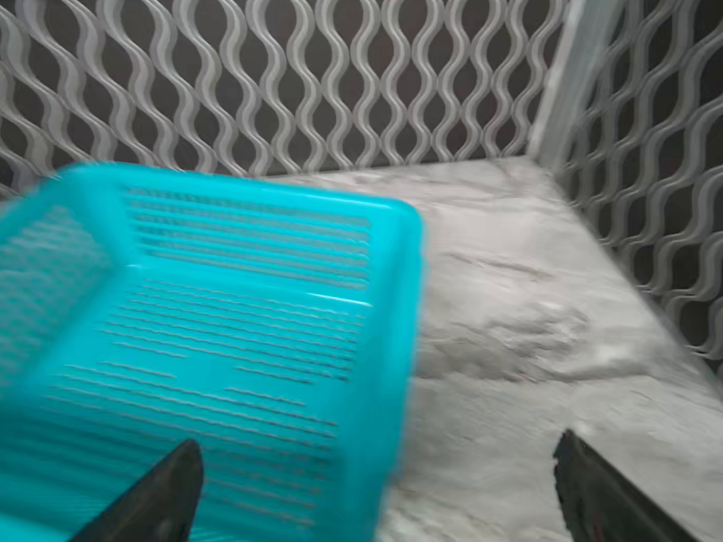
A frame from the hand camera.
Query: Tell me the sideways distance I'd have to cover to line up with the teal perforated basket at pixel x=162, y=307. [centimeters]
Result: left: 21.6 cm
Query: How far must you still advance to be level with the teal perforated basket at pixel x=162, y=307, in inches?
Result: 9.4 in
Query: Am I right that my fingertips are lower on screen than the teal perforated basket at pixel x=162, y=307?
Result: yes
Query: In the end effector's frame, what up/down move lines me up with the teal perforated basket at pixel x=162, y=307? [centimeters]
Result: down: 11.9 cm
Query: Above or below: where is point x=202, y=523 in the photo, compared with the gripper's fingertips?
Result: below
